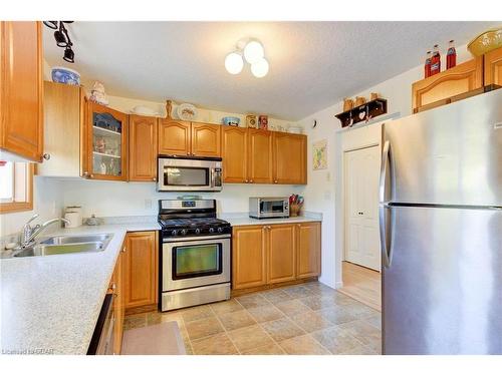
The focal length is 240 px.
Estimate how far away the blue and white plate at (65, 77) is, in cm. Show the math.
Endpoints: (50, 73), (80, 78)
Physical span ~ 24.4 cm
Span in pixels = sqrt((80 - 50)**2 + (78 - 73)**2) = 30 px
Depth = focal length * physical span / span in pixels = 240 * 24.4 / 30 = 195.2 cm
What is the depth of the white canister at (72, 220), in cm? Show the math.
Endpoints: (63, 219), (81, 219)
Physical span ~ 18.9 cm
Span in pixels = 81 - 63 = 18 px
Depth = focal length * physical span / span in pixels = 240 * 18.9 / 18 = 252.0 cm
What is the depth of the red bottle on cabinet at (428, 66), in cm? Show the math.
Endpoints: (427, 51), (427, 77)
Physical span ~ 19.7 cm
Span in pixels = 77 - 51 = 26 px
Depth = focal length * physical span / span in pixels = 240 * 19.7 / 26 = 181.8 cm
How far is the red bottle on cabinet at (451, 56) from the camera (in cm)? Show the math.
Endpoints: (451, 40), (451, 68)
Physical span ~ 19.9 cm
Span in pixels = 68 - 40 = 28 px
Depth = focal length * physical span / span in pixels = 240 * 19.9 / 28 = 170.6 cm
